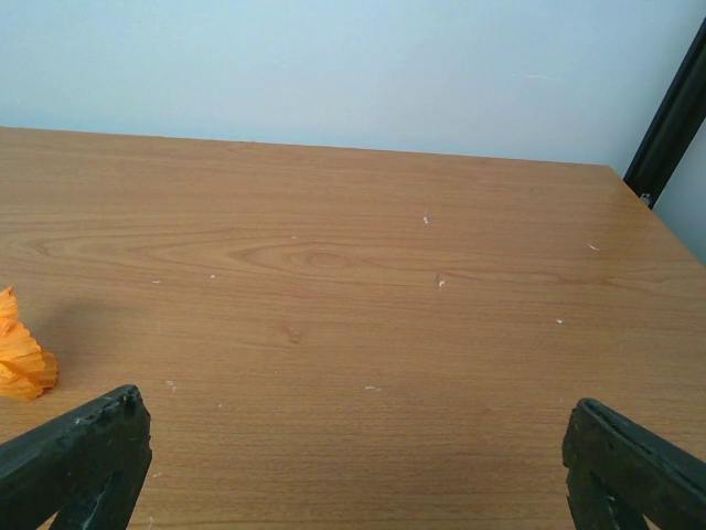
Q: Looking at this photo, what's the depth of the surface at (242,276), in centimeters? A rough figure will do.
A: 29 centimeters
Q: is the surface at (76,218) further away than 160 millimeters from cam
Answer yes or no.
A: yes
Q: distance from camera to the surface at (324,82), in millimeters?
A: 420 millimeters
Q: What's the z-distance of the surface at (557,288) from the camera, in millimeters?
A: 296 millimeters
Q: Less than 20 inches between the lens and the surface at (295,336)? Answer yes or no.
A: yes
